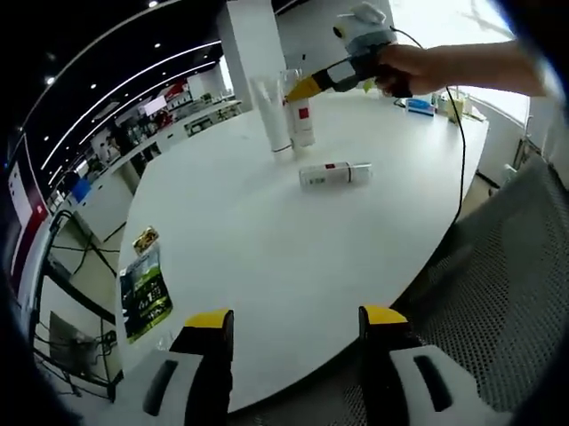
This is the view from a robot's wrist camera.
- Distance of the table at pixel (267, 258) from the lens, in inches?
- The table at pixel (267, 258) sits about 8.5 inches away.
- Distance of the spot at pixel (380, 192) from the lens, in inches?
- The spot at pixel (380, 192) sits about 10.3 inches away.
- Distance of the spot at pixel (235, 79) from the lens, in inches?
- The spot at pixel (235, 79) sits about 84.3 inches away.
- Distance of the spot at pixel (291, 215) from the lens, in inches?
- The spot at pixel (291, 215) sits about 10.2 inches away.
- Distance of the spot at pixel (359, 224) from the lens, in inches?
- The spot at pixel (359, 224) sits about 8.9 inches away.
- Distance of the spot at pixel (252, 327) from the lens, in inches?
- The spot at pixel (252, 327) sits about 6.2 inches away.
